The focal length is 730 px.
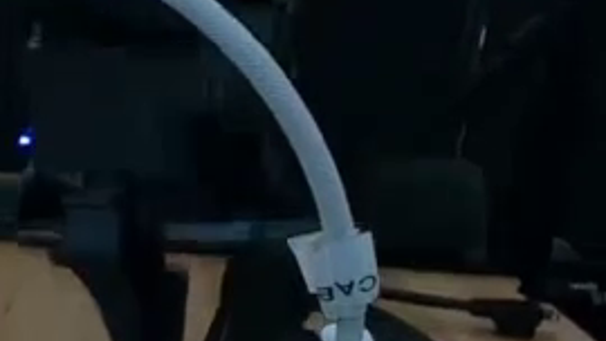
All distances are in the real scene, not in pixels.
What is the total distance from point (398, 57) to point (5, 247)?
399 mm

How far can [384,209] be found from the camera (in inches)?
8.50

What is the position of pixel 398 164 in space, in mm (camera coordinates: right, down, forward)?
(28, -1, 218)

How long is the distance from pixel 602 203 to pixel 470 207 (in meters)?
0.547

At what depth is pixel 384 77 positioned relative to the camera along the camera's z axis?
71.8 cm

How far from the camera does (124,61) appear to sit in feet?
0.672

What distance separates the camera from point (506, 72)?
65.9 centimetres

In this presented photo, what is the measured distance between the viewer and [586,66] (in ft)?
2.069

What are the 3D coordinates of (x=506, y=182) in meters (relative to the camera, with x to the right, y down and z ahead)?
(0.186, 0.013, 0.678)

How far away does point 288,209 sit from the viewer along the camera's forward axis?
0.233m

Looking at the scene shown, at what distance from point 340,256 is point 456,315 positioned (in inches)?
19.19

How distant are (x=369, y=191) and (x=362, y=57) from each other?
1.646 feet

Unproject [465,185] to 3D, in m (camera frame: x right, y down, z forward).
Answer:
(0.047, 0.005, 0.215)

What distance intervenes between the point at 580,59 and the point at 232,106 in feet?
1.641

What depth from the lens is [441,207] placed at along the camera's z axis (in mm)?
214

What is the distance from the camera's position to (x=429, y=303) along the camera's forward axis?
1.740ft

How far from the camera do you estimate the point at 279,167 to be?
9.05 inches
